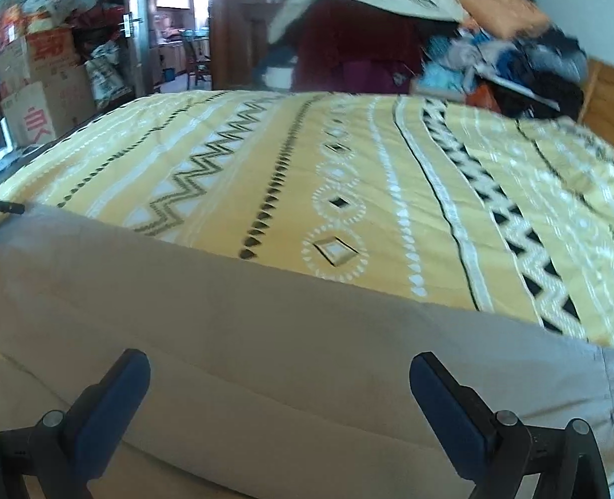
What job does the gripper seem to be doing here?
It may be handling or straightening the large patterned cloth in front of it, though the photo doesn't make that certain.
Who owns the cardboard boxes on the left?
The photo doesn't show who owns them, so I can't tell.
Give an estimate of the distance between pixel 118,336 and the bedspread located at 382,180. I need it in cm. Leave out the unit.
38.0
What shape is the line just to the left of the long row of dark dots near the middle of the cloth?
It is a zigzag.
I'd like the distance from the camera to the bedspread located at 382,180. I need it in cm. Leave out the unit.
42.6
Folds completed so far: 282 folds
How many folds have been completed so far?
So far, 282 folds have been completed.
